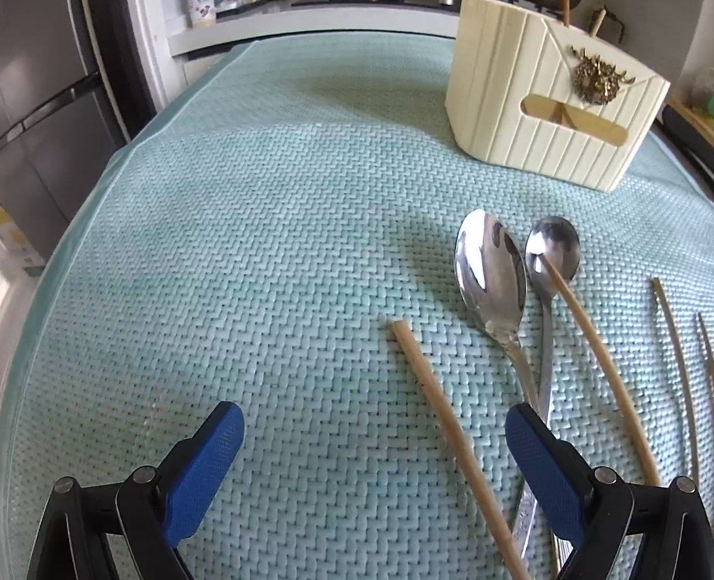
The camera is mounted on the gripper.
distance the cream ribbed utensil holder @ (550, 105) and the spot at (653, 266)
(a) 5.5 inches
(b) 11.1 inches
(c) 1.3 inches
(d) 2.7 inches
a
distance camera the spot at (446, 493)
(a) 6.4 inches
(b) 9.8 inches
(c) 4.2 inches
c
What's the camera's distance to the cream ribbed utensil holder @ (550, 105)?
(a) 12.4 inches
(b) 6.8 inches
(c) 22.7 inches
b
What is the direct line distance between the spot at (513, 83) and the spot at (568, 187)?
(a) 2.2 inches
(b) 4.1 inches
b
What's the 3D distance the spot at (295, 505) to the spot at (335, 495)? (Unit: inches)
0.6 inches
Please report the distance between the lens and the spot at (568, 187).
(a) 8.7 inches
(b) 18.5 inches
a
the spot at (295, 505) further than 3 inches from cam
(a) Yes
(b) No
a
